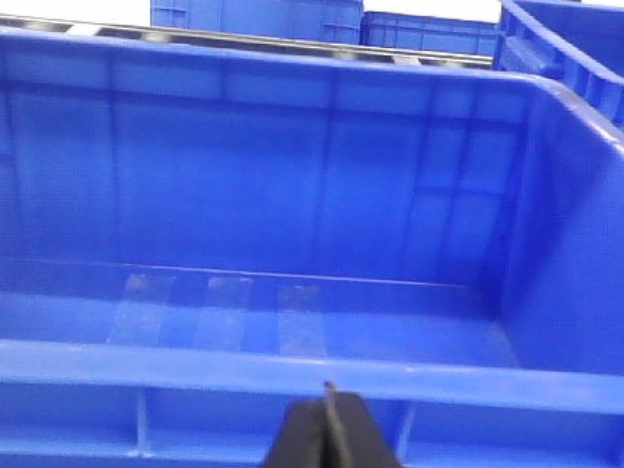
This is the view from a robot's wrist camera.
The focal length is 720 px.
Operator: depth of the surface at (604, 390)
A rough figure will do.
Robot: 19 cm.
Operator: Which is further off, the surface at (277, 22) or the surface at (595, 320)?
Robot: The surface at (277, 22).
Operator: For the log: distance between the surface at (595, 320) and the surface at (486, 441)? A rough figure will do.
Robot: 20 cm.
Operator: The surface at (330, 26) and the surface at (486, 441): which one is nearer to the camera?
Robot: The surface at (486, 441).
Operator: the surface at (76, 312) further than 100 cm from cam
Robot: No.
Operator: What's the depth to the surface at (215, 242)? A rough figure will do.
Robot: 51 cm.
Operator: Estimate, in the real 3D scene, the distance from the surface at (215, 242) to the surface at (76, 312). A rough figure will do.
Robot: 10 cm.
